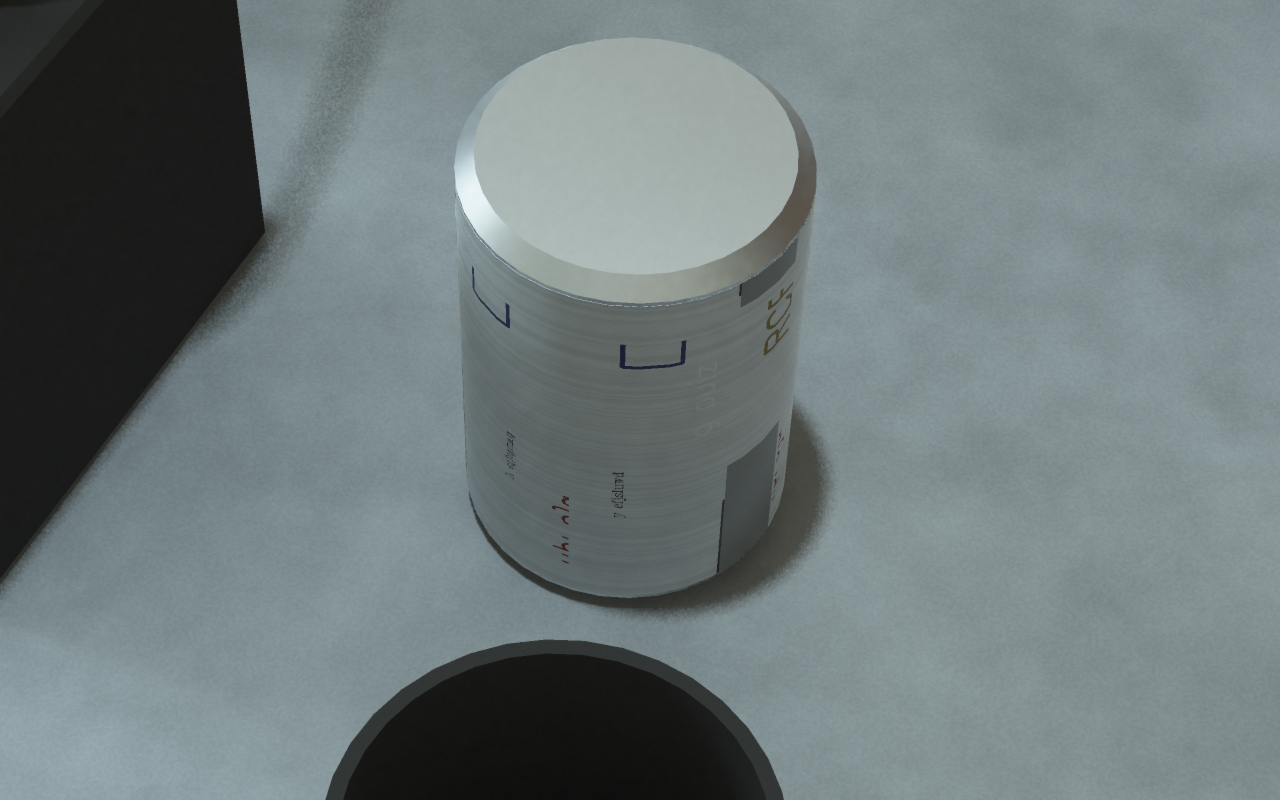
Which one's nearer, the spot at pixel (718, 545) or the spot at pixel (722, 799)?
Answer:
The spot at pixel (722, 799)
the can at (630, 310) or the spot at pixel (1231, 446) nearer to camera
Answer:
The can at (630, 310)
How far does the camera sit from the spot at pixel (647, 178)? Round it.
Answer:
Approximately 56 cm
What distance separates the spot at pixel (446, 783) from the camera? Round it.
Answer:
Approximately 51 cm
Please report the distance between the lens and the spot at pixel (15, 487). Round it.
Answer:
Approximately 61 cm
